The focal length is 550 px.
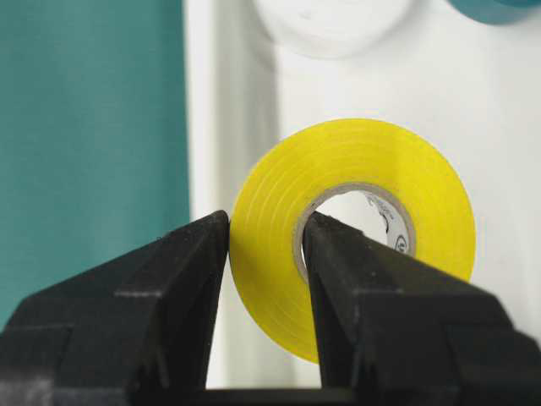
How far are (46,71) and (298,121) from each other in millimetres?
113

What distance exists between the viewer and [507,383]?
6.7 cm

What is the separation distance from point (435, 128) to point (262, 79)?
86 millimetres

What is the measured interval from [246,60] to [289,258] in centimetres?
12.2

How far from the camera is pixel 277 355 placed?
0.785 ft

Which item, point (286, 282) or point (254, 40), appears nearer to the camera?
point (286, 282)

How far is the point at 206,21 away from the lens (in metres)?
0.208

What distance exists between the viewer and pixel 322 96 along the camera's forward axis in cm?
25.4

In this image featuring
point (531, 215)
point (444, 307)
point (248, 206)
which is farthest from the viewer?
point (531, 215)

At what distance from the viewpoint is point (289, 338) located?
160 mm

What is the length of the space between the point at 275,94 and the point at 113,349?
0.195 m

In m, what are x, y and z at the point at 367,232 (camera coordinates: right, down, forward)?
(0.046, 0.010, 0.251)

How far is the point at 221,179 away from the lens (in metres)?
0.205

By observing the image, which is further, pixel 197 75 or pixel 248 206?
pixel 197 75

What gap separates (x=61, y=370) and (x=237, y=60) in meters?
0.191

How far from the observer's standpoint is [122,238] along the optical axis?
23.6 cm

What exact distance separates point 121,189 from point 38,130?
0.141ft

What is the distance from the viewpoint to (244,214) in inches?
6.14

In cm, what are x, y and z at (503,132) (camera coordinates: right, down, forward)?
(11.5, -3.8, 26.7)

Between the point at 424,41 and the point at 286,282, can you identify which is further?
the point at 424,41

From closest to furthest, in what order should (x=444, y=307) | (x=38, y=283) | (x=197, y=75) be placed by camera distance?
(x=444, y=307)
(x=197, y=75)
(x=38, y=283)

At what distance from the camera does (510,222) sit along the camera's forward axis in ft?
0.862

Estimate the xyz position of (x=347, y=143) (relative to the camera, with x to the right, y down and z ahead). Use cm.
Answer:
(2.3, -1.9, 15.4)
